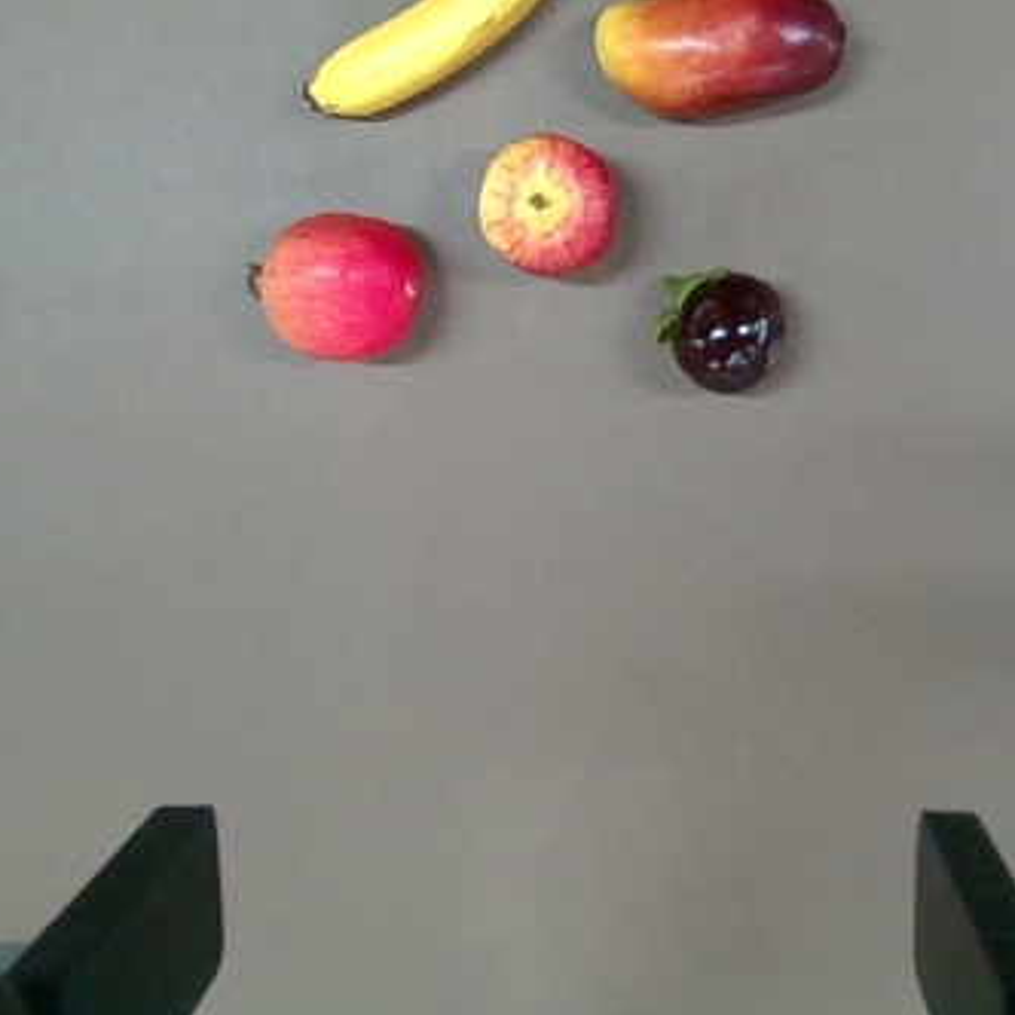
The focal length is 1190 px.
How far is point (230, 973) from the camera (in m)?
0.69
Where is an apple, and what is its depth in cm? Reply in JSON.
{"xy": [548, 206], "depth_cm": 57.0}
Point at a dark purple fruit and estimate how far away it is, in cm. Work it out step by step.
Pixel: (729, 334)
Edge pixels: (703, 389), (748, 275)
Size in pixels = sqrt((748 - 703)^2 + (389 - 275)^2) = 123 px
Actual size ≈ 6.1 cm
Distance = focal length * actual size / size in pixels = 1190 * 6.1 / 123 = 59.0 cm
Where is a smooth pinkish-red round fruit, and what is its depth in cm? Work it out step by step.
Pixel: (343, 285)
Edge pixels: (252, 285), (426, 285)
Size in pixels = 426 - 252 = 174 px
Actual size ≈ 8.5 cm
Distance = focal length * actual size / size in pixels = 1190 * 8.5 / 174 = 58.1 cm
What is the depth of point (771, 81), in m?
0.57
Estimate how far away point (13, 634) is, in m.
0.67
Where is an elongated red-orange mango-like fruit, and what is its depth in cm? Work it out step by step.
Pixel: (716, 41)
Edge pixels: (603, 75), (840, 15)
Size in pixels = sqrt((840 - 603)^2 + (75 - 15)^2) = 244 px
Actual size ≈ 11.9 cm
Distance = focal length * actual size / size in pixels = 1190 * 11.9 / 244 = 58.0 cm
